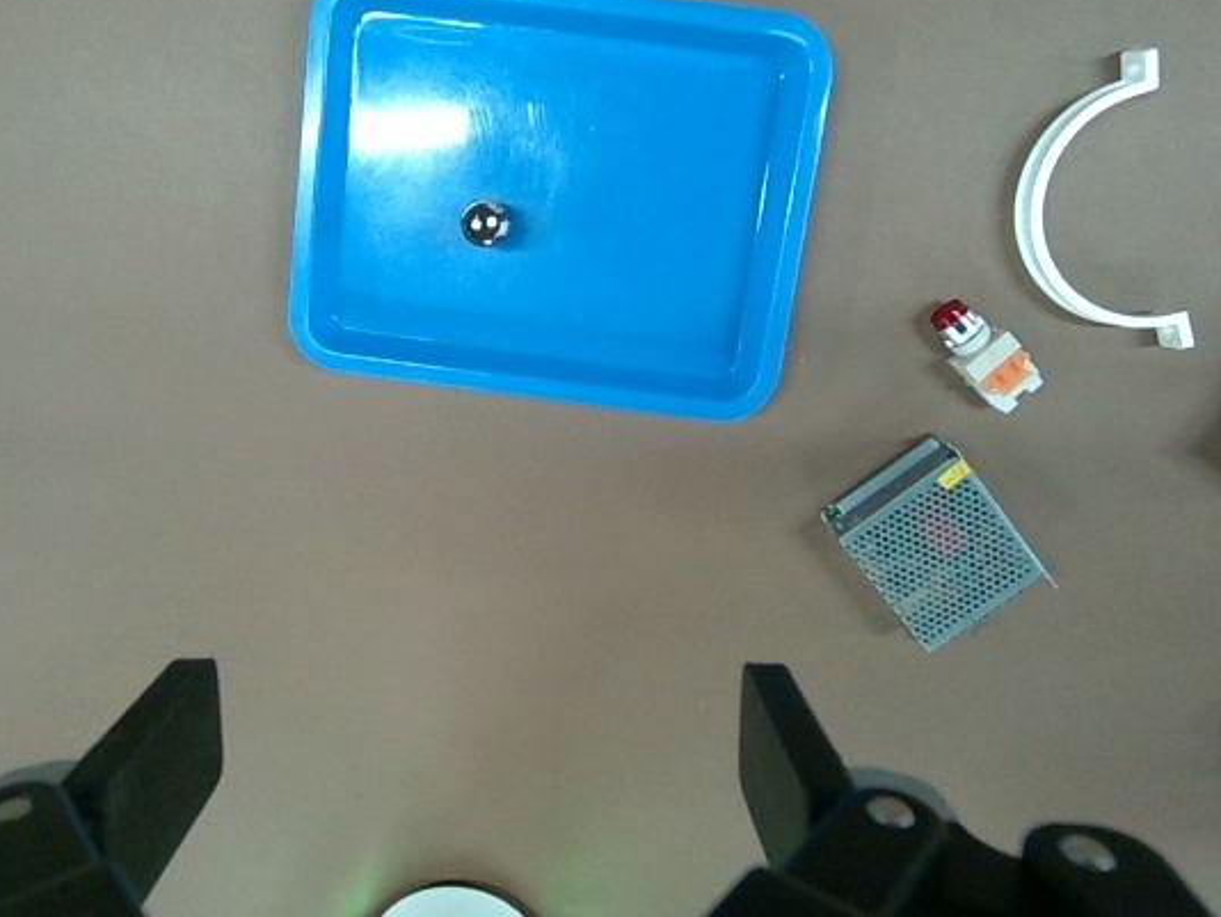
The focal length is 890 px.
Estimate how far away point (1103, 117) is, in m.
0.580
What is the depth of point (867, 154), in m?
0.591
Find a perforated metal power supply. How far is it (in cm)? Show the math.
Pixel: (922, 527)
Edge pixels: (880, 471), (986, 614)
Size in pixels = sqrt((986 - 880)**2 + (614 - 471)**2) = 178 px
Real size ~ 12.0 cm
Depth = focal length * real size / size in pixels = 890 * 12.0 / 178 = 60.0 cm
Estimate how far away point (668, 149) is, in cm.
59.4
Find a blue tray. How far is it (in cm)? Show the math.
Pixel: (636, 129)
Edge pixels: (302, 159), (806, 223)
Size in pixels = sqrt((806 - 302)**2 + (223 - 159)**2) = 508 px
Real size ~ 33.1 cm
Depth = focal length * real size / size in pixels = 890 * 33.1 / 508 = 58.0 cm
